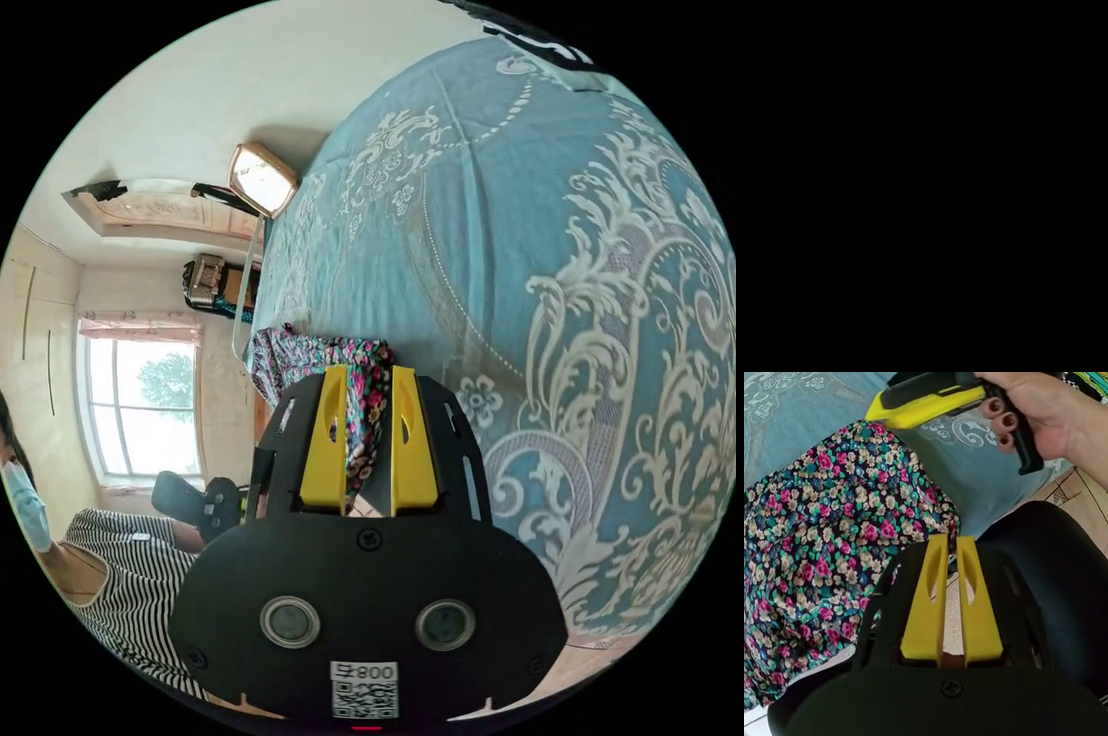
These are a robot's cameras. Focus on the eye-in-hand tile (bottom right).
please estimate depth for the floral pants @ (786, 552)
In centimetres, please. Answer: The camera is 22.3 centimetres from the floral pants @ (786, 552).
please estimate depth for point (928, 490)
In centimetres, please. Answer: The camera is 26.6 centimetres from point (928, 490).
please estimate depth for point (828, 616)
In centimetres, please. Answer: The camera is 24.2 centimetres from point (828, 616).
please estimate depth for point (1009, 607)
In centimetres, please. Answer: The camera is 7.4 centimetres from point (1009, 607).
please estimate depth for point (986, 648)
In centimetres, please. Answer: The camera is 6.3 centimetres from point (986, 648).
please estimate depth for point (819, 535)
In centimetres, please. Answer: The camera is 23.6 centimetres from point (819, 535).
